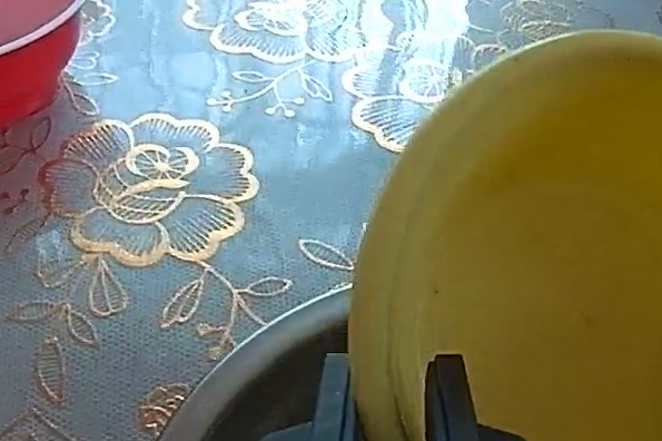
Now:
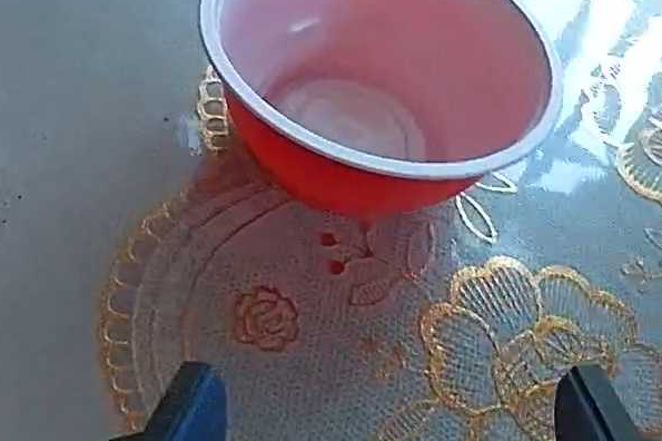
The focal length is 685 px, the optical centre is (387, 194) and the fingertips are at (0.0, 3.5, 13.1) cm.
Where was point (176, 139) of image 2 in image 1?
out of view
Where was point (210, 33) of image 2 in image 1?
out of view
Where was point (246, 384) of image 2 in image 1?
out of view
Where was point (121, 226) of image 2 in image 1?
out of view
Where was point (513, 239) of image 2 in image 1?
[113, 108]
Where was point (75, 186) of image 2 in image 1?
out of view
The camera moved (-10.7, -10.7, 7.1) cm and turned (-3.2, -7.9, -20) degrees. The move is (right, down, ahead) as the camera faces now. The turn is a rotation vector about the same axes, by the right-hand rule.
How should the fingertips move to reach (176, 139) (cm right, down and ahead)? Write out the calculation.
Same point in image 1: out of view, so can't triangulate
Depth: about 22.3 cm
Right of the camera: about -7.1 cm
Down from the camera: about -1.8 cm
Offset = (right, down, depth) - fingertips = (-7.1, -1.8, 22.3) - (0.0, 3.5, 13.1) = (-7.1, -5.3, 9.2) cm
Between the fingers? no
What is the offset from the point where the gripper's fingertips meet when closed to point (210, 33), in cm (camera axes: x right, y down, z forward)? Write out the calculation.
Same point in image 1: out of view, so can't triangulate
Depth: about 18.2 cm
Right of the camera: about -4.9 cm
Down from the camera: about -4.5 cm
Offset = (right, down, depth) - fingertips = (-4.9, -4.5, 18.2) - (0.0, 3.5, 13.1) = (-4.9, -8.0, 5.1) cm
Between the fingers? no
